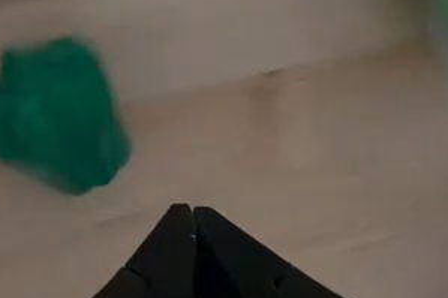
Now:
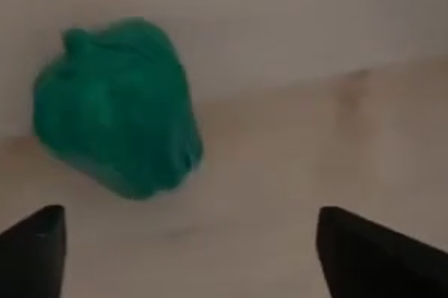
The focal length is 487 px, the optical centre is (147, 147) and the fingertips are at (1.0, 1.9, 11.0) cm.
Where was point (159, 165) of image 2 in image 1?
[91, 164]
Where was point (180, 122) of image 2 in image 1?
[107, 125]
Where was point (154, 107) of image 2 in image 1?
[83, 115]
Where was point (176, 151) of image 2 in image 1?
[105, 152]
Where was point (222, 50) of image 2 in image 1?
[149, 56]
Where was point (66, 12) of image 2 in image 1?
[6, 29]
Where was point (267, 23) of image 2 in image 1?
[187, 31]
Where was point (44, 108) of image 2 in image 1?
out of view
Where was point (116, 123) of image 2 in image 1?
[50, 130]
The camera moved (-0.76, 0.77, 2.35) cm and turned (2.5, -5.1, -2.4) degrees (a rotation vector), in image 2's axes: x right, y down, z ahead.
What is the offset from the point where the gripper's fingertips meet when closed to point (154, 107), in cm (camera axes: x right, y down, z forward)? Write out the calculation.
Same point in image 1: (83, 115)
Lens distortion: small
Without the rotation = (83, 115) rotated by (-2.5, 5.1, 2.4) degrees = (128, 135)
Disparity in y = 135 - 107 = 28 px
Pixels from centre = 135 - 147 = -12 px
Depth = (focal length * move down - pixels from centre * move ahead) / disparity = (487 * 0.77 - (-12) * 2.35) / 28 = (374.99 - (-28.2)) / 28 = 403.19 / 28 = 14.4 cm
Right of the camera = (x - centre x) * depth / focal length = (154 - 147) * 14.4 / 487 = 0.2 cm
Down from the camera = (y - centre y) * depth / focal length = (107 - 147) * 14.4 / 487 = -1.2 cm
From the fingertips = (right, down, depth) - fingertips = (0.2, -1.2, 14.4) - (1.0, 1.9, 11.0) = (-0.8, -3.1, 3.4) cm
Between the fingers? no
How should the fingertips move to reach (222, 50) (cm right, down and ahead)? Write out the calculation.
Same point in image 1: (149, 56)
Lens distortion: small
Without the rotation = (149, 56) rotated by (-2.5, 5.1, 2.4) degrees = (196, 79)
Disparity in y = 79 - 50 = 29 px
Pixels from centre = 79 - 147 = -68 px
Depth = (focal length * move down - pixels from centre * move ahead) / disparity = (487 * 0.77 - (-68) * 2.35) / 29 = (374.99 - (-159.8)) / 29 = 534.79 / 29 = 18.4 cm
Right of the camera = (x - centre x) * depth / focal length = (222 - 147) * 18.4 / 487 = 2.8 cm
Down from the camera = (y - centre y) * depth / focal length = (50 - 147) * 18.4 / 487 = -3.7 cm
From the fingertips = (right, down, depth) - fingertips = (2.8, -3.7, 18.4) - (1.0, 1.9, 11.0) = (1.8, -5.6, 7.4) cm
Between the fingers? no
